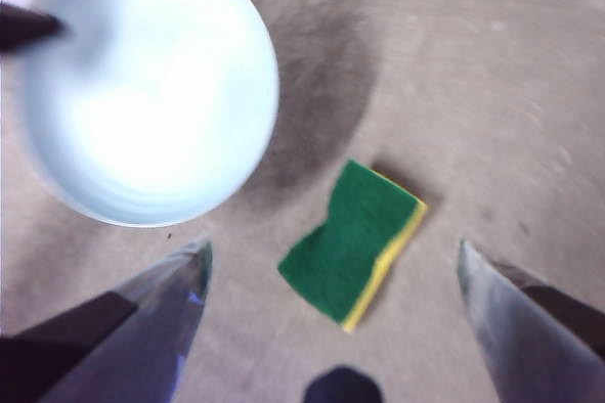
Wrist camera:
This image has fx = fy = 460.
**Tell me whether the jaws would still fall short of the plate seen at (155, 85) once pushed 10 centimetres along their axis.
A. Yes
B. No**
A

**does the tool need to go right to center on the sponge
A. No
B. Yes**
B

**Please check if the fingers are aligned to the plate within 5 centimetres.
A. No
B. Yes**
A

